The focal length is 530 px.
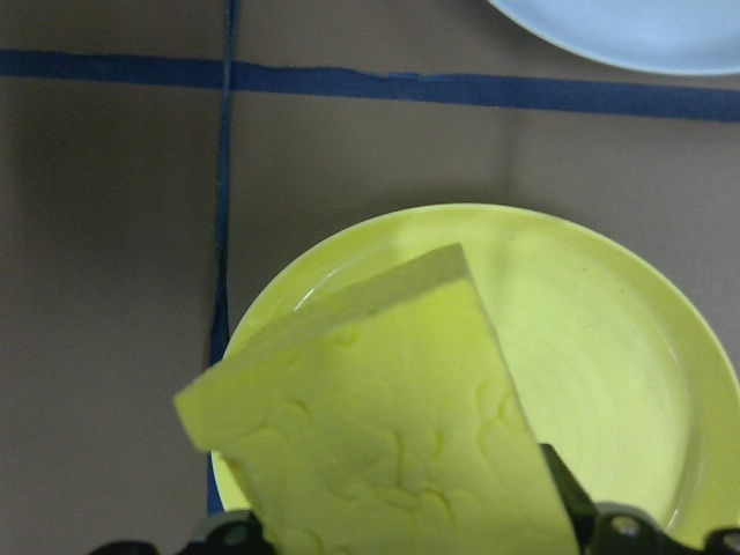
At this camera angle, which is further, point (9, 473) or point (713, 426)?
point (9, 473)

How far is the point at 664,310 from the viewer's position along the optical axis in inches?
7.37

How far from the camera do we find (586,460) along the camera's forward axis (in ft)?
0.67

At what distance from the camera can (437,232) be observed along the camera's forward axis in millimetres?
195

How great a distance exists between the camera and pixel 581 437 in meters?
0.20

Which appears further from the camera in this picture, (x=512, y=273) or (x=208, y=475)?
(x=208, y=475)

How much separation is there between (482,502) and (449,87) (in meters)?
0.14

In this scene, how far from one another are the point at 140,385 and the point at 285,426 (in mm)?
158

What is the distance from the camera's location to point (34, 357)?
9.47 inches

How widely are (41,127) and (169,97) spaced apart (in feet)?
0.19

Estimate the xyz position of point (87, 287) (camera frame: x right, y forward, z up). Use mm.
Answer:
(-123, 229, -5)

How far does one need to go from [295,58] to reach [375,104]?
3.4 cm

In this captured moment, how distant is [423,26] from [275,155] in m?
0.07

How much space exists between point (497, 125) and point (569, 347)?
0.09 metres

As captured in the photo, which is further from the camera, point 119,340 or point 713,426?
point 119,340

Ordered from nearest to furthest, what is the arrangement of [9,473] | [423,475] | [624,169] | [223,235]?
[423,475]
[624,169]
[223,235]
[9,473]

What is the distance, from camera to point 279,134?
0.20m

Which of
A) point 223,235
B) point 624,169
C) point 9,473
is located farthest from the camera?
point 9,473

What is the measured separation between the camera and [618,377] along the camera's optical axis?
0.20 metres

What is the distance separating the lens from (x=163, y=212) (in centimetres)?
21.6

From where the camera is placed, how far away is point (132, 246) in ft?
0.73

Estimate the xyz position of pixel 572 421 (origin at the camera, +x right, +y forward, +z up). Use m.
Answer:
(0.075, 0.203, -0.055)

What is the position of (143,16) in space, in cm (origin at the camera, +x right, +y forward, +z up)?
(-8.7, 20.2, 9.8)
